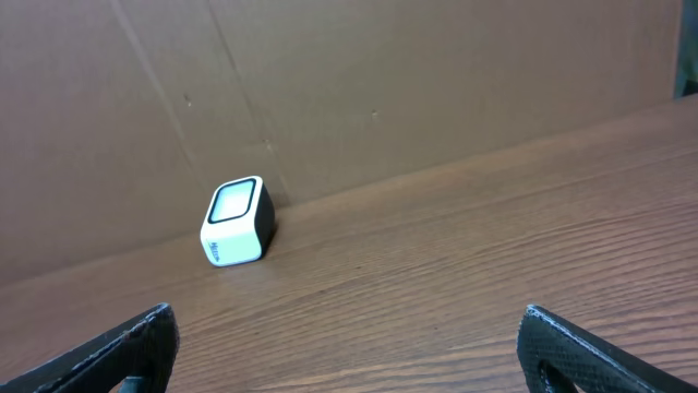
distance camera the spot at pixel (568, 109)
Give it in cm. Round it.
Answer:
57
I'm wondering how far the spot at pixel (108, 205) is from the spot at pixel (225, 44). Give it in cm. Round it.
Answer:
40
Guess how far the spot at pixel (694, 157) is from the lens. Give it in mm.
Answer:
416
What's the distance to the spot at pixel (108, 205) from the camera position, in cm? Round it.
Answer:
68
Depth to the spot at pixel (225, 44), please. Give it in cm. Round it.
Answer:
55
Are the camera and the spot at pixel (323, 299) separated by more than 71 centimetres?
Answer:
nope
